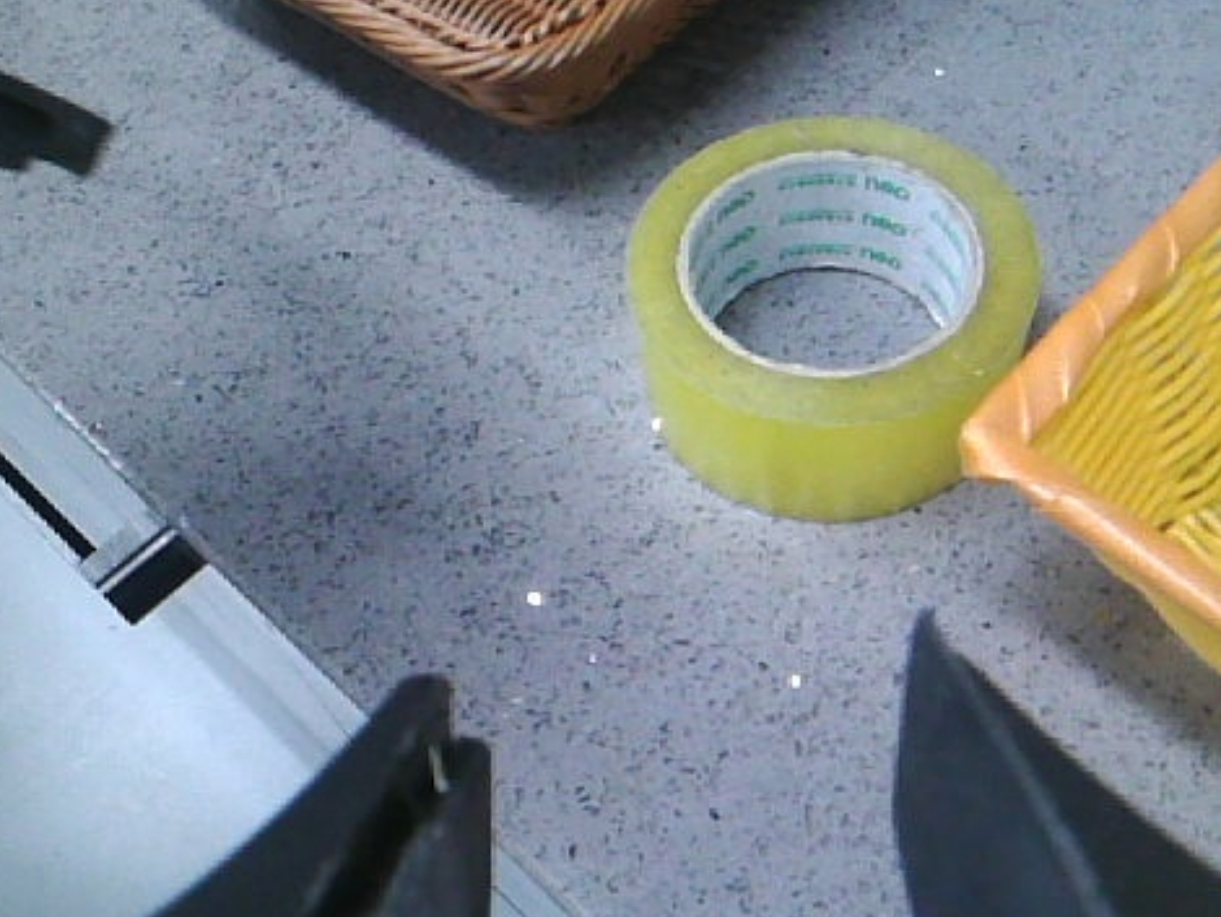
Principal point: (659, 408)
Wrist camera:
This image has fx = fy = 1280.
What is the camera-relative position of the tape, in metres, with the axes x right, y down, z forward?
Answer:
[0.065, -0.062, 0.377]
